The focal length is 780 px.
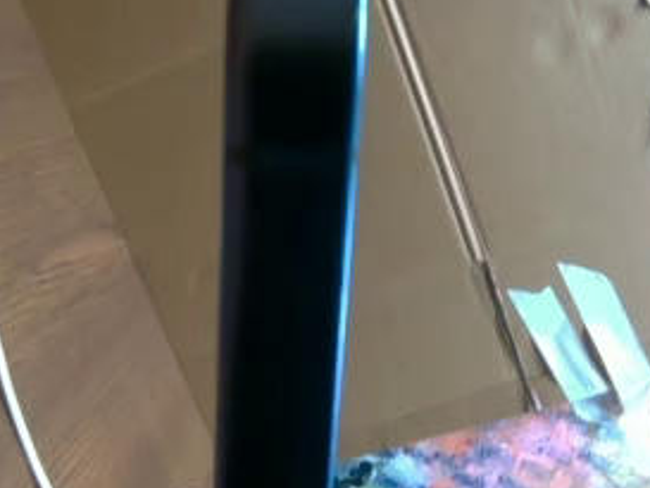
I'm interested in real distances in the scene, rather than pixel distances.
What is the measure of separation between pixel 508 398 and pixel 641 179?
0.328 meters

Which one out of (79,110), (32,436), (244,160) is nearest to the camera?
(244,160)

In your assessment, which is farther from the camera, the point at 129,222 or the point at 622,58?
the point at 129,222

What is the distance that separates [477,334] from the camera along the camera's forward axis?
1054 mm

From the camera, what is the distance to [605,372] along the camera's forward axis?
1056 mm

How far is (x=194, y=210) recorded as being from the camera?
1.036 m

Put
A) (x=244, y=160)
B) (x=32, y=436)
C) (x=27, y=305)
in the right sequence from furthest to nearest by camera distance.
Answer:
(x=27, y=305)
(x=32, y=436)
(x=244, y=160)

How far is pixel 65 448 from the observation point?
2.401 feet

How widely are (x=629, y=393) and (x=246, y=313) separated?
1095 millimetres

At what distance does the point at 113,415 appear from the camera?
0.850 metres

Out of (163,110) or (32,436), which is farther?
(163,110)

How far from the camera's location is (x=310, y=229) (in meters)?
0.059

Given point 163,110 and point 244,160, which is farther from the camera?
point 163,110

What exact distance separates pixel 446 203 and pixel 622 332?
28.0cm

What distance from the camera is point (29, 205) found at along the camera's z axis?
2.714ft

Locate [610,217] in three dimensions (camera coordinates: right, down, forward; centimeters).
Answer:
(34.8, -3.2, 100.7)

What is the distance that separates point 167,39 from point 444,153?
38.1 centimetres

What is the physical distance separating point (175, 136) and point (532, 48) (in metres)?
0.456

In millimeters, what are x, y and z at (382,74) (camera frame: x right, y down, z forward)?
(67, -209, 981)

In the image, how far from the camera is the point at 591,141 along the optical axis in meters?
0.986

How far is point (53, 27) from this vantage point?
996 mm

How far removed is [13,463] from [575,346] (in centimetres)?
72.0

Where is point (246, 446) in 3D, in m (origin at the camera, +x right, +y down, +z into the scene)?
(-0.006, 0.016, 0.062)
